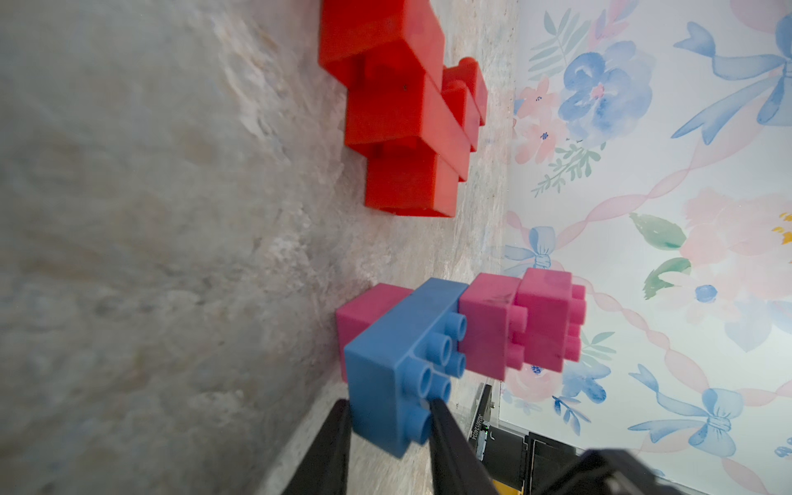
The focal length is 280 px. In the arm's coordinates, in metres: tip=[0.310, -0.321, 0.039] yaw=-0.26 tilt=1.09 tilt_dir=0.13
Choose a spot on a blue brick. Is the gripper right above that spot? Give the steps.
Blue brick: at (402, 358)
Spot straight below the gripper: (334, 386)
Offset right in the picture ≈ -0.013 m, ignoring height (the point only appears right of the landing spot because of the viewpoint)
Offset up in the picture ≈ 0.026 m
Picture right, in the arm's axes = (cos(yaw), sin(yaw)) = (cos(-0.26), sin(-0.26)) = (0.966, -0.257)
Picture up, in the arm's axes = (-sin(yaw), cos(yaw)) = (0.257, 0.966)
Move = offset right × picture right + offset up × picture up = -0.013 × (0.966, -0.257) + 0.026 × (0.257, 0.966) = (-0.006, 0.028) m
New position = tip + move = (0.310, -0.321) + (-0.006, 0.028) = (0.304, -0.293) m
Distance to move = √((-0.006)² + 0.028²) = 0.029 m
Lined up (within 0.02 m)? 0.029 ≥ 0.02, so no
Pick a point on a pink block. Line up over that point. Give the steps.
Pink block: at (367, 308)
Spot straight below the gripper: (334, 386)
Offset right in the picture ≈ 0.009 m
Offset up in the picture ≈ 0.028 m
Picture right, in the arm's axes = (cos(yaw), sin(yaw)) = (cos(-0.26), sin(-0.26)) = (0.966, -0.257)
Picture up, in the arm's axes = (-sin(yaw), cos(yaw)) = (0.257, 0.966)
Move = offset right × picture right + offset up × picture up = 0.009 × (0.966, -0.257) + 0.028 × (0.257, 0.966) = (0.016, 0.025) m
New position = tip + move = (0.310, -0.321) + (0.016, 0.025) = (0.326, -0.296) m
Distance to move = √(0.016² + 0.025²) = 0.030 m
Lined up before moving (within 0.02 m)? 0.030 ≥ 0.02, so no
